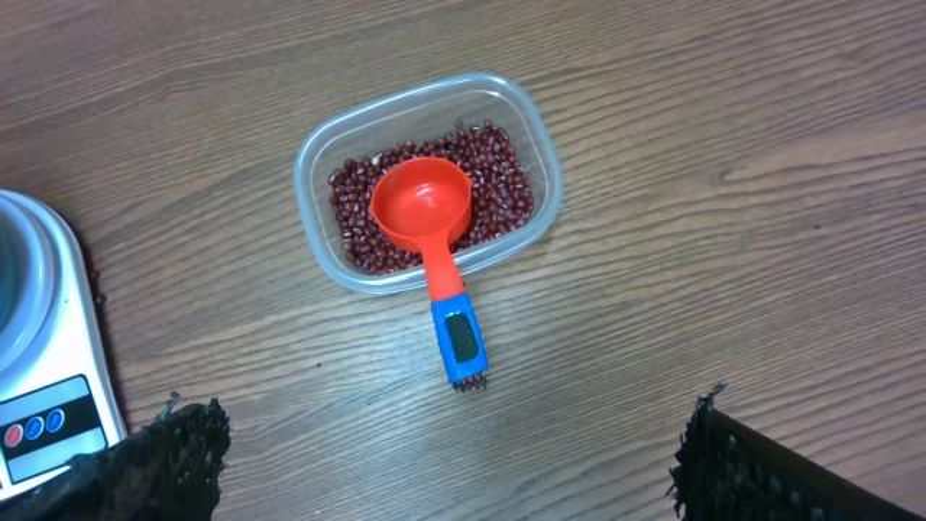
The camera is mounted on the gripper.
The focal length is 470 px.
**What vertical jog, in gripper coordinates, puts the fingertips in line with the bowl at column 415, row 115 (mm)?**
In the gripper frame, the vertical correction needed to align with the bowl at column 415, row 115 is 29 mm up.

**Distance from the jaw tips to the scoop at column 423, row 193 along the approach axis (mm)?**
240 mm in the pointing direction.

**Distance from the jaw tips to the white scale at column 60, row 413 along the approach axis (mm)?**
173 mm in the pointing direction.

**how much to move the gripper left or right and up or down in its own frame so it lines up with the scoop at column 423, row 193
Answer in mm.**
To line the gripper up with the scoop at column 423, row 193 in its own frame, it should move 26 mm left and 22 mm down.

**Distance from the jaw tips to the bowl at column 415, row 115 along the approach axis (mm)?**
247 mm in the pointing direction.

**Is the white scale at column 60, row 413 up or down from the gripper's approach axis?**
For pointing at the white scale at column 60, row 413, the required vertical shift in the end effector's frame is down.

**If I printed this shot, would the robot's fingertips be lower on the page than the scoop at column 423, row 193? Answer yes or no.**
Yes.

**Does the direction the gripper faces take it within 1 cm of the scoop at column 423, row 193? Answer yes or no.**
no

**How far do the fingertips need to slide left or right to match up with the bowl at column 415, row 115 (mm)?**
Approximately 30 mm left.

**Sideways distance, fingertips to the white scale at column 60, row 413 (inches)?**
10.8 in left to line up with the white scale at column 60, row 413.

